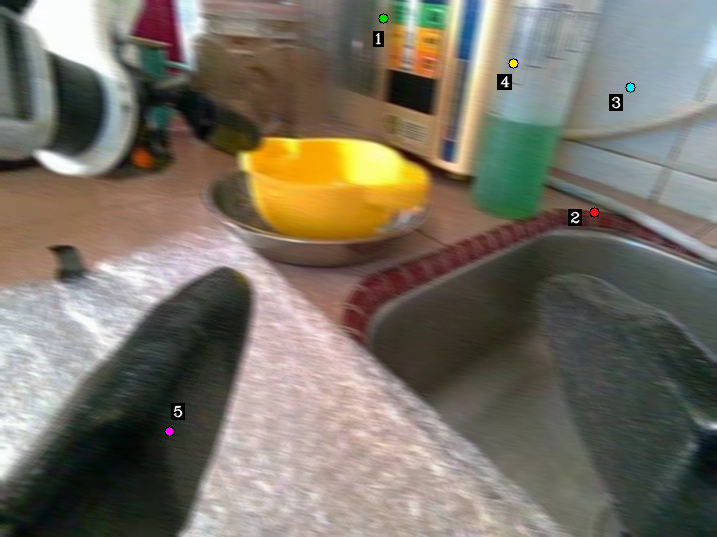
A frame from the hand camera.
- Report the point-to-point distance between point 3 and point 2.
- The distance is about 14.0 cm.
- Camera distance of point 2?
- 42.3 cm, roughly.
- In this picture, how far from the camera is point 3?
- The camera is 45.0 cm from point 3.
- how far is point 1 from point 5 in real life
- Around 44.7 cm, point to point.
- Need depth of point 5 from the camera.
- Roughly 6.2 cm from the viewpoint.
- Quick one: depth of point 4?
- The camera is 34.4 cm from point 4.
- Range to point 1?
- Depth: 42.7 cm.
